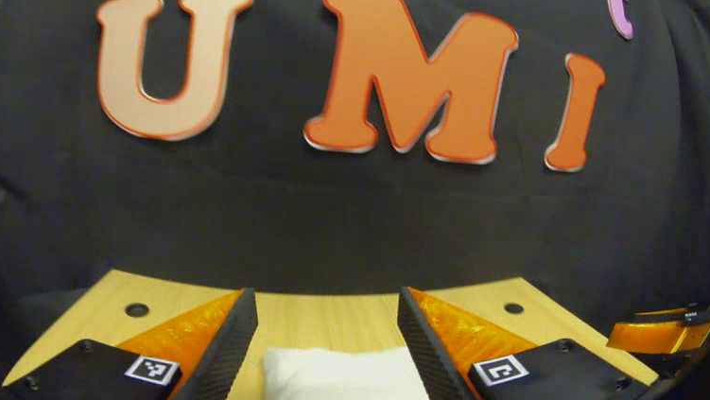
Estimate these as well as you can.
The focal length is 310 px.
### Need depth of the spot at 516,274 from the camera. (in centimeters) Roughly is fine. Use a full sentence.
The estimated depth of the spot at 516,274 from the camera is 55 cm.

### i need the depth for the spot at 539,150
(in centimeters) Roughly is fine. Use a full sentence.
The spot at 539,150 has a depth from the camera of 41 cm.

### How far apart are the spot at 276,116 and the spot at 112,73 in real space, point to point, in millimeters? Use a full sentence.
The spot at 276,116 and the spot at 112,73 sit about 219 mm from each other.

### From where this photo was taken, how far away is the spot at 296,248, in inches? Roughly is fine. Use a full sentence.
The spot at 296,248 lies at roughly 16 in from the camera.

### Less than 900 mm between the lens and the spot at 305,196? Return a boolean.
True

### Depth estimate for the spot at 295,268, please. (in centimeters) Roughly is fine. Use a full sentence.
Along the camera's viewing axis, the spot at 295,268 is 43 cm out.

